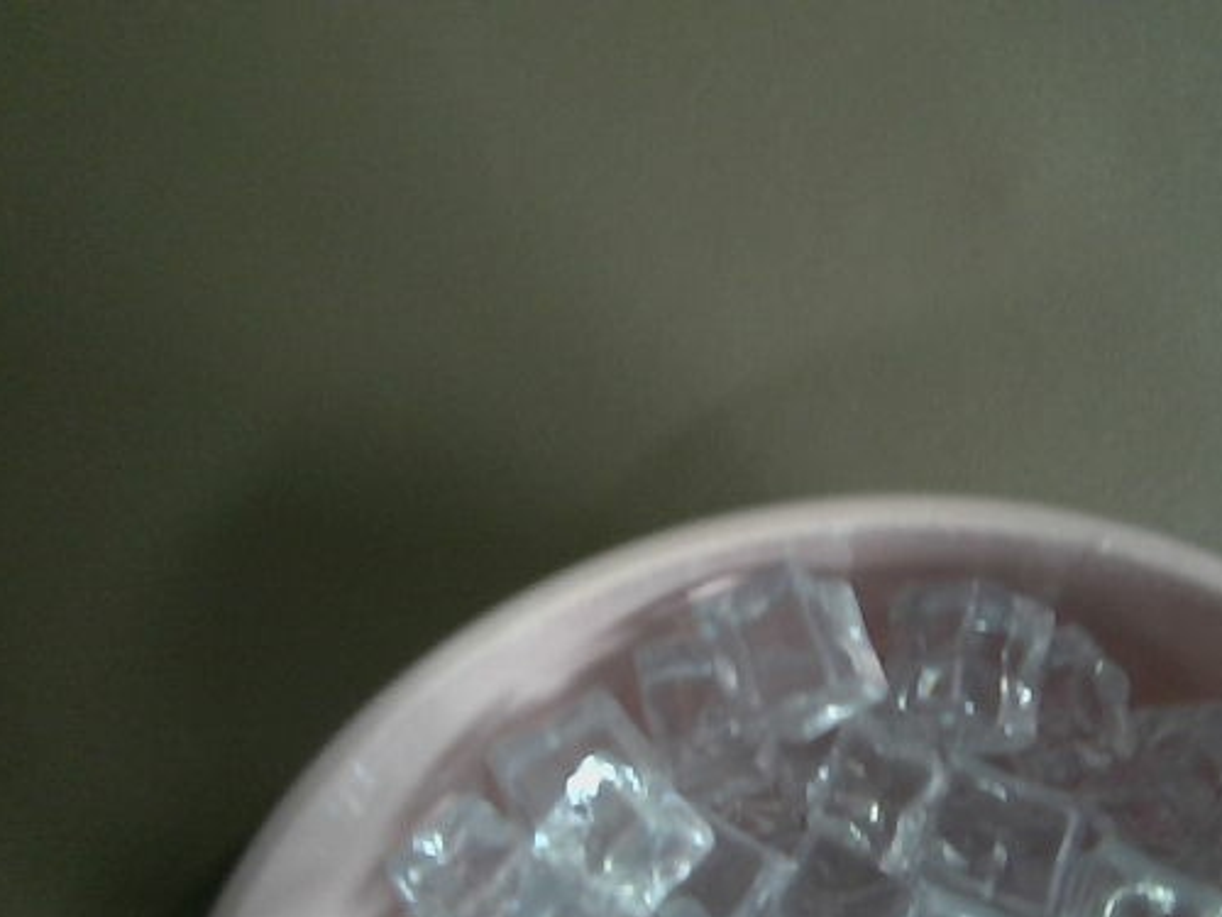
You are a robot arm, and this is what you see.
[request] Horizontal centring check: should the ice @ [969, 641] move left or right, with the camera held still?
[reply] Left.
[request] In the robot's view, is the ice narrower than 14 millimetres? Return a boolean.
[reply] False
